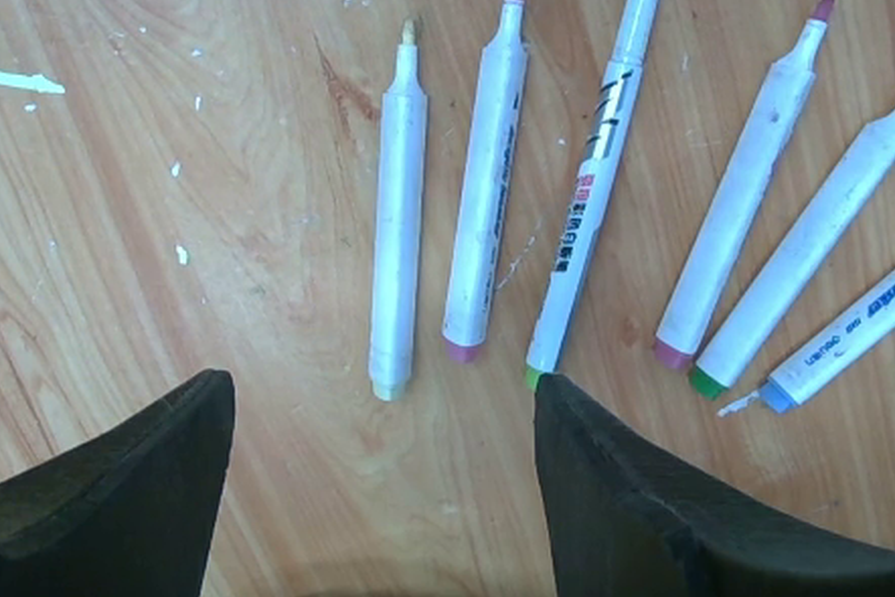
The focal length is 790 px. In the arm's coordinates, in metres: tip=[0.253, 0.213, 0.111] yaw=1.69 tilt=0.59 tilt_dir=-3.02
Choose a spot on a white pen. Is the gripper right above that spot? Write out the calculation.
White pen: at (405, 102)
Going straight down, the gripper lands at: (393, 274)
Offset right in the image ~ 0.003 m
Offset up in the image ~ 0.050 m
Image right, in the arm's axes = (cos(yaw), sin(yaw)) = (cos(1.69), sin(1.69)) = (-0.119, 0.993)
Image up, in the arm's axes = (-sin(yaw), cos(yaw)) = (-0.993, -0.119)
Move = offset right * image right + offset up * image up = 0.003 * (-0.119, 0.993) + 0.050 * (-0.993, -0.119) = (-0.050, -0.003) m
New position = tip + move = (0.253, 0.213) + (-0.050, -0.003) = (0.203, 0.210) m
Distance to move = sqrt((-0.050)**2 + (-0.003)**2) = 0.050 m
Lined up (within 0.02 m)? 0.050 >= 0.02, so no
